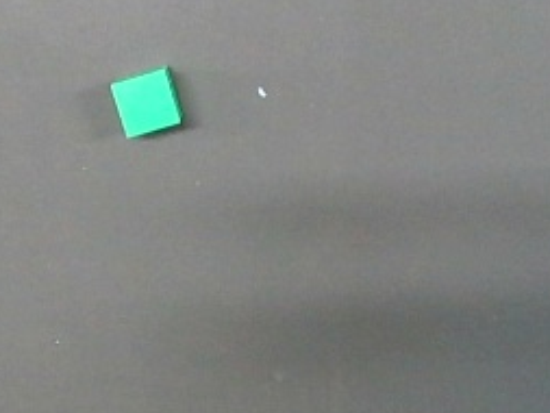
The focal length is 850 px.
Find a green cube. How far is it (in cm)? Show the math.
Location: (144, 96)
Edge pixels: (117, 111), (174, 95)
Span in pixels = sqrt((174 - 117)**2 + (111 - 95)**2) = 59 px
Actual span ~ 3.8 cm
Distance = focal length * actual span / span in pixels = 850 * 3.8 / 59 = 54.7 cm
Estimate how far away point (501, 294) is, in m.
0.58
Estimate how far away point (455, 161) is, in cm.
56.0
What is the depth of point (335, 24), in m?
0.54
